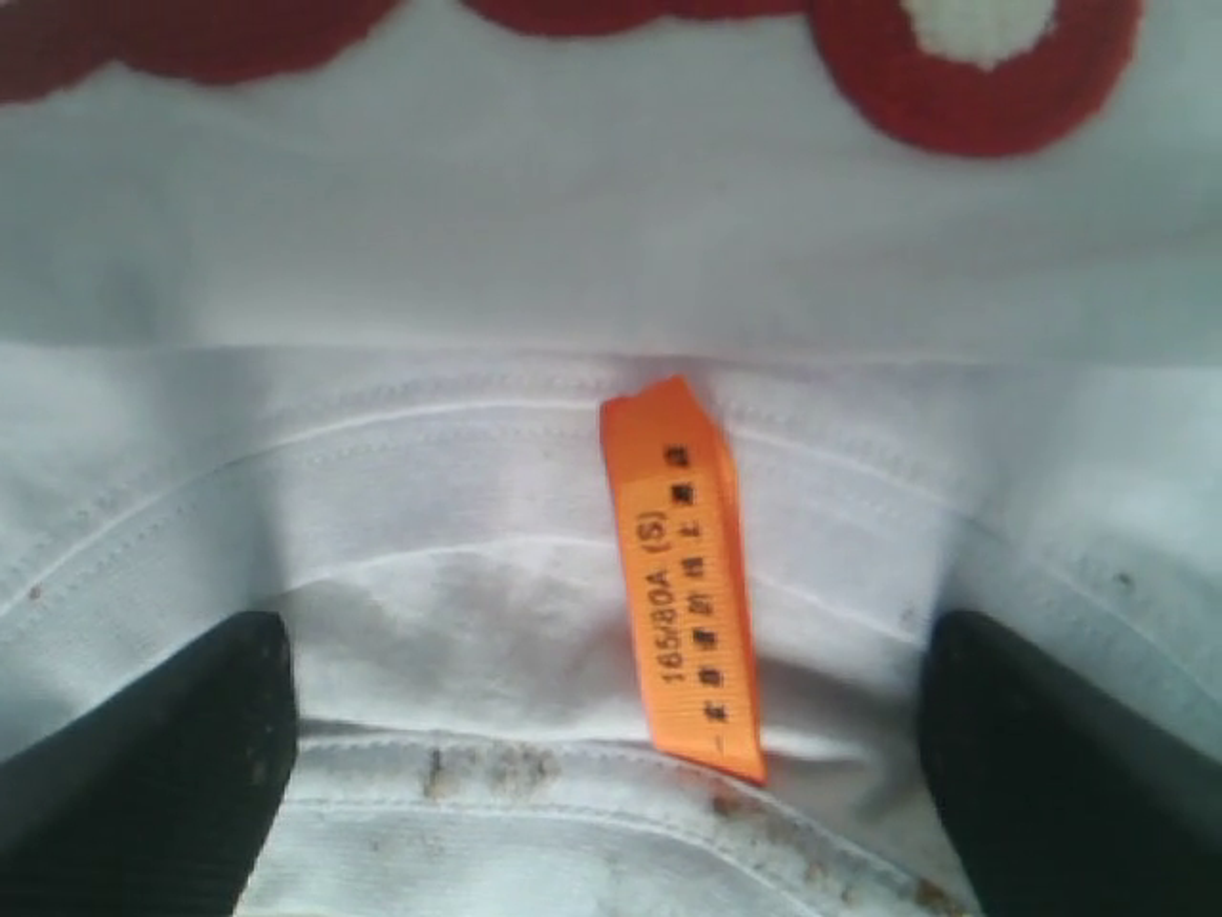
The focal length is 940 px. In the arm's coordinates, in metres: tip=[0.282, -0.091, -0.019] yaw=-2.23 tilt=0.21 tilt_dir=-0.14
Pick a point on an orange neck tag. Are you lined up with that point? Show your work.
Orange neck tag: pixel (684, 574)
Spot straight below the gripper: (605, 671)
Offset right in the image ≈ 0.009 m
Offset up in the image ≈ 0.017 m
Image right, in the arm's axes = (cos(yaw), sin(yaw)) = (cos(-2.23), sin(-2.23)) = (-0.612, -0.790)
Image up, in the arm's axes = (-sin(yaw), cos(yaw)) = (0.790, -0.612)
Move = offset right * image right + offset up * image up = 0.009 * (-0.612, -0.790) + 0.017 * (0.790, -0.612) = (0.008, -0.018) m
New position = tip + move = (0.282, -0.091) + (0.008, -0.018) = (0.290, -0.109) m
Length of the move = sqrt(0.008^2 + (-0.018)^2) = 0.01970 m
Lined up (within 0.02 m)? 0.01970 < 0.02, so yes
